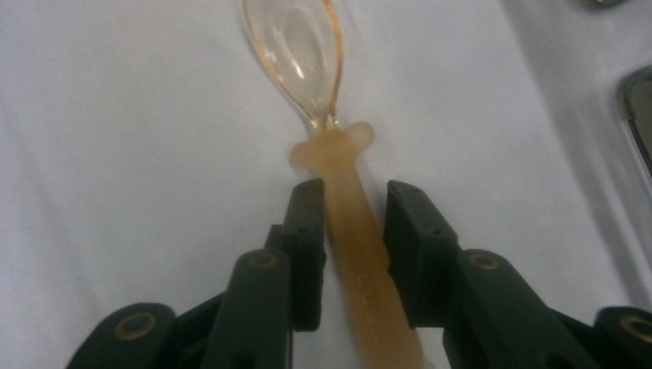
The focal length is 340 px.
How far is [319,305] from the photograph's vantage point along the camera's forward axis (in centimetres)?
7.3

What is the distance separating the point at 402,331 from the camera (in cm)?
8.9

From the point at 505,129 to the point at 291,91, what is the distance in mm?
75

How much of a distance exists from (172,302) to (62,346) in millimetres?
37

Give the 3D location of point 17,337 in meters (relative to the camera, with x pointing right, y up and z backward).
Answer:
(-0.098, -0.049, -0.106)

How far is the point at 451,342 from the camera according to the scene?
0.07 meters

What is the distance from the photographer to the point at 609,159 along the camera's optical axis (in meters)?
0.12

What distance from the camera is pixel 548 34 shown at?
116 millimetres

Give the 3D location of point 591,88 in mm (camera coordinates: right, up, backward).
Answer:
(94, 34, -117)

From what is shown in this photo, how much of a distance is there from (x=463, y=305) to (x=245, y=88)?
0.09 m

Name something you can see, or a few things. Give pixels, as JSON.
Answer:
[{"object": "clear amber spoon", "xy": [296, 46]}]

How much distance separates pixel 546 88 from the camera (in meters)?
0.12

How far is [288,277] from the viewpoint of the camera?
0.06 metres

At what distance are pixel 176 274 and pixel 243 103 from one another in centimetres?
6.0

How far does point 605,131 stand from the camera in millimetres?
117
